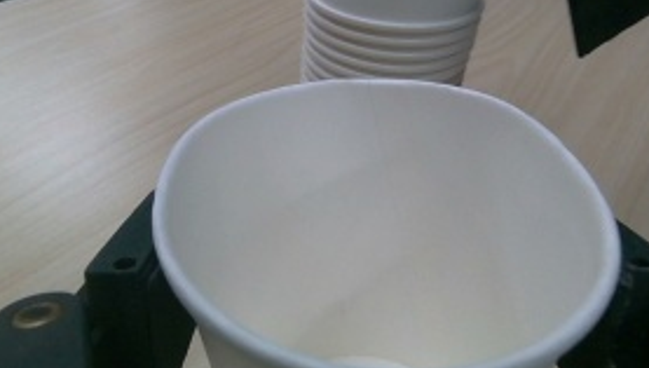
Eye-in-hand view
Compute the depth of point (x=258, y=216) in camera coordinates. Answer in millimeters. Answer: It's roughly 93 millimeters from the lens.
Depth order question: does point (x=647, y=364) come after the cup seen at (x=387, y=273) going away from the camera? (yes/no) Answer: no
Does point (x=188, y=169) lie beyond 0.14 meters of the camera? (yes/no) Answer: no
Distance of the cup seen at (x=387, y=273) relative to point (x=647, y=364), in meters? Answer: Just about 0.049 meters.
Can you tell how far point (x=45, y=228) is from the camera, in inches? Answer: It's 9.1 inches away.
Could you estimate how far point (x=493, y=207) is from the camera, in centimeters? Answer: Its depth is about 8.9 centimeters.
